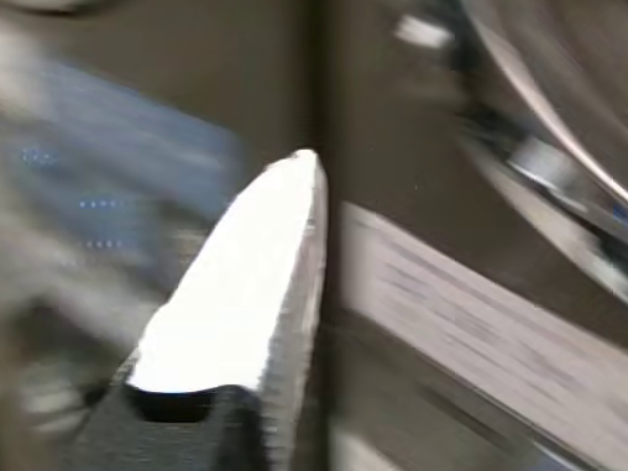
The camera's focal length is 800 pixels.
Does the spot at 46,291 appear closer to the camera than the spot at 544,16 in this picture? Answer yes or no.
no
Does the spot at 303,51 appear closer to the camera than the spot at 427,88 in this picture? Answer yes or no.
no
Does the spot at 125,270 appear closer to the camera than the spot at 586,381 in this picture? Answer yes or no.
no
